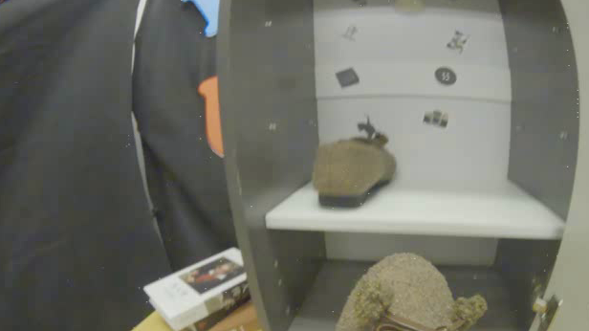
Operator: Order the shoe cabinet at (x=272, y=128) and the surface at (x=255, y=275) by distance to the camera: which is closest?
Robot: The surface at (x=255, y=275)
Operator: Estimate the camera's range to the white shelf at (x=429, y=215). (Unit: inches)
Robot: 12.9in
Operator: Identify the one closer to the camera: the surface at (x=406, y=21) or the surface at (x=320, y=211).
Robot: The surface at (x=320, y=211)
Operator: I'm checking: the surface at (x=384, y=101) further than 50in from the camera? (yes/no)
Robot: No
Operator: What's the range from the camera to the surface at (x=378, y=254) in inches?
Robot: 22.9in
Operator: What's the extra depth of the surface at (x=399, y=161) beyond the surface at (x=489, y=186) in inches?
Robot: 3.3in
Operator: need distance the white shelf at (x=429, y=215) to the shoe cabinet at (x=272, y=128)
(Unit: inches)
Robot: 9.2in
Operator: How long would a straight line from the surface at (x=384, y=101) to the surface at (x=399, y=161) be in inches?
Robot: 5.1in
